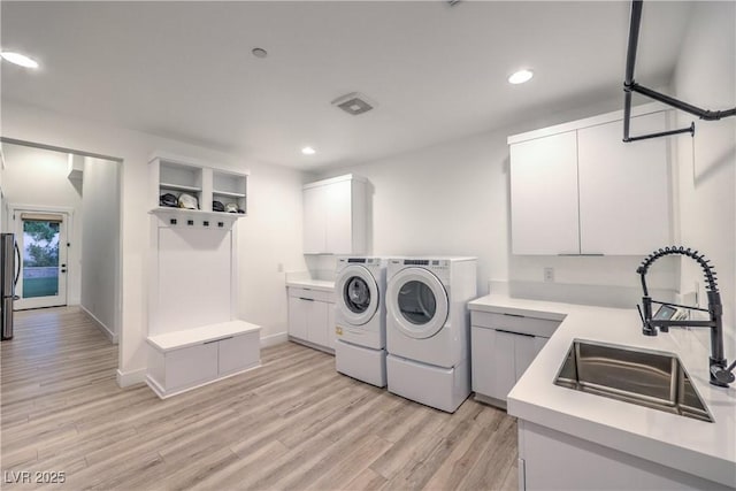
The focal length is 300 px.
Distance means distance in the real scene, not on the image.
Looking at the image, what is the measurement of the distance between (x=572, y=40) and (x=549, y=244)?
138 cm

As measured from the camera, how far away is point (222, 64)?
6.33ft

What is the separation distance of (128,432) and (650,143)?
4.18 metres

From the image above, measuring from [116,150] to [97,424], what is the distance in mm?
2358

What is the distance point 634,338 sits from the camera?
1.47 meters

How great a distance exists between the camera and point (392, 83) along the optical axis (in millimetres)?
2170

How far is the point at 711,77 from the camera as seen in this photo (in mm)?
1362

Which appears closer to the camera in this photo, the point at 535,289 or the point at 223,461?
the point at 223,461

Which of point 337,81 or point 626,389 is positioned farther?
point 337,81

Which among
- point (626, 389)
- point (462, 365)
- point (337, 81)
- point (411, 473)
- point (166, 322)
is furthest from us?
point (166, 322)

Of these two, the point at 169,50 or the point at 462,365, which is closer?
the point at 169,50

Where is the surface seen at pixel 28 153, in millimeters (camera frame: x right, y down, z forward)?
(-7084, -1918, 6258)

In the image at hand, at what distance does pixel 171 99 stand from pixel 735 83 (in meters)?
3.23

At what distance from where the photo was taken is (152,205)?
2.98 meters

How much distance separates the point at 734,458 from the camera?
0.62 m

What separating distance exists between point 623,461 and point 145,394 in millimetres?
3414

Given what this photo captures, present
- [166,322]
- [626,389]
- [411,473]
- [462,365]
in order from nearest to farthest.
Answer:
[626,389] → [411,473] → [462,365] → [166,322]

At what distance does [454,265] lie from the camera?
2.50 metres

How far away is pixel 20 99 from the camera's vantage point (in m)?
2.33

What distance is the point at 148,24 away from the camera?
158 centimetres

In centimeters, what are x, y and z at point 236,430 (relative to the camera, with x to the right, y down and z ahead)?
(-96, 136, 220)

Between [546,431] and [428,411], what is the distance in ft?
5.93

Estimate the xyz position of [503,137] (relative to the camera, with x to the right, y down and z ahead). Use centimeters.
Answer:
(132, -105, 293)
